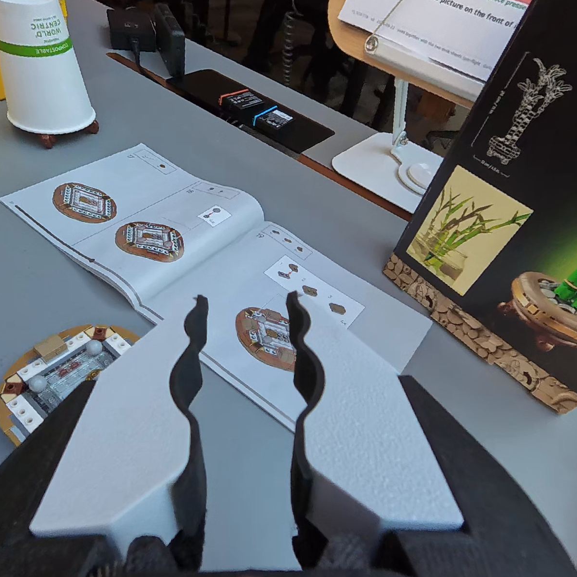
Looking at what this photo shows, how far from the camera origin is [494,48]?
38.5cm

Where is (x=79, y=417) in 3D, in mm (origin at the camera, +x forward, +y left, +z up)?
(77, 45, -28)

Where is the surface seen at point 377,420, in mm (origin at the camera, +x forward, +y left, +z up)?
(81, -18, -29)

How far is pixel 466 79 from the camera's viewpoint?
38.6cm

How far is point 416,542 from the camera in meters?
0.058

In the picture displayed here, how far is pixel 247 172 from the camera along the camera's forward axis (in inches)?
18.94

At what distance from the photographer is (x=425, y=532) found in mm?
60

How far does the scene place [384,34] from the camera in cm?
41.9

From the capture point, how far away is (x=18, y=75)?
0.390m

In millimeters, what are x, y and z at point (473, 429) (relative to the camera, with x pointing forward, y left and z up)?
(296, -137, -110)

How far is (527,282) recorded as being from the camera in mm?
308

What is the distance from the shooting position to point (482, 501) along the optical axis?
6.6 centimetres
